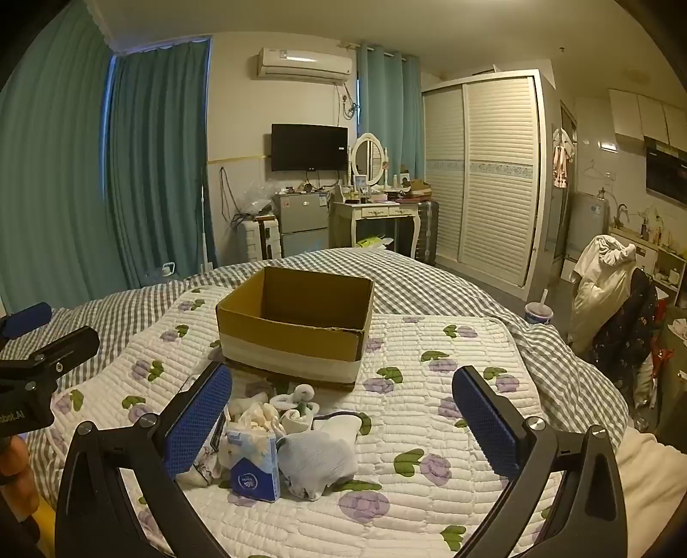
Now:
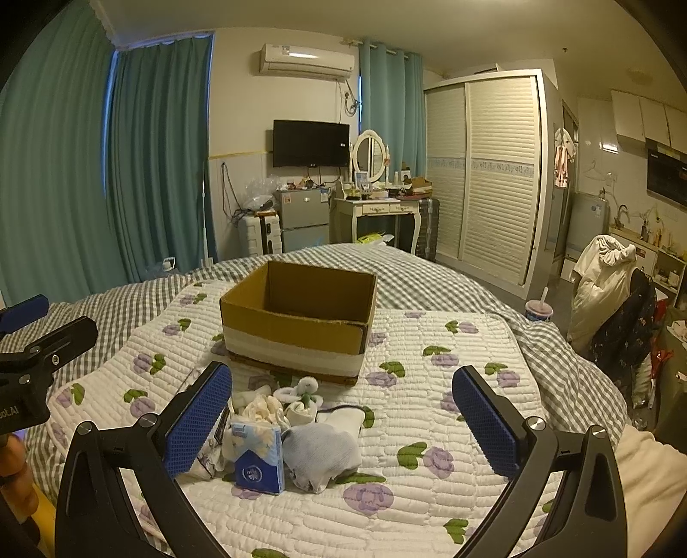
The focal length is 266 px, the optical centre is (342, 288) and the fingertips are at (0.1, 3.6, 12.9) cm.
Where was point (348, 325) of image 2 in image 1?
[343, 331]
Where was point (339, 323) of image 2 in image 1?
[335, 330]
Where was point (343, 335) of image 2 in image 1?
[339, 341]
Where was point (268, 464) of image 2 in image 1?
[263, 472]
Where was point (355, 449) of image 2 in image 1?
[351, 456]
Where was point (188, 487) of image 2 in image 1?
[185, 494]
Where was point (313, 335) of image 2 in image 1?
[309, 342]
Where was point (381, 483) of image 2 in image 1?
[377, 491]
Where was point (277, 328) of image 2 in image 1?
[273, 335]
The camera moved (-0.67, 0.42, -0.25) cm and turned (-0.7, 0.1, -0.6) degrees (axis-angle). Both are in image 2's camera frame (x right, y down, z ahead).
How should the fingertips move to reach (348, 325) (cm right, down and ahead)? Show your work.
Same point in image 1: (343, 331)
Lens distortion: small
With the camera's turn undone = (343, 331) rotated by (0.7, -0.1, 0.6) degrees = (342, 328)
Shift in x = 342 - 348 = -6 px, too small to triangulate
Depth ~ 33.8 cm
Right of the camera = (x - centre x) * depth / focal length = (348 - 342) * 33.8 / 266 = 0.8 cm
Down from the camera = (y - centre y) * depth / focal length = (325 - 288) * 33.8 / 266 = 4.7 cm
Offset = (right, down, depth) - fingertips = (0.8, 4.7, 33.8) - (0.1, 3.6, 12.9) = (0.7, 1.1, 20.9) cm
Is that point where the fingertips would close? no
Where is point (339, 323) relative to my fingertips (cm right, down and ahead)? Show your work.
Same point in image 1: (335, 330)
Lens distortion: small
With the camera's turn undone = (335, 330) rotated by (0.7, -0.1, 0.6) degrees = (334, 327)
Shift in x = 334 - 339 = -5 px, too small to triangulate
Depth ~ 33.8 cm
Right of the camera ~ -0.4 cm
Down from the camera ~ 4.6 cm
Offset = (right, down, depth) - fingertips = (-0.4, 4.6, 33.8) - (0.1, 3.6, 12.9) = (-0.5, 1.0, 20.9) cm
Is that point where the fingertips would close? no
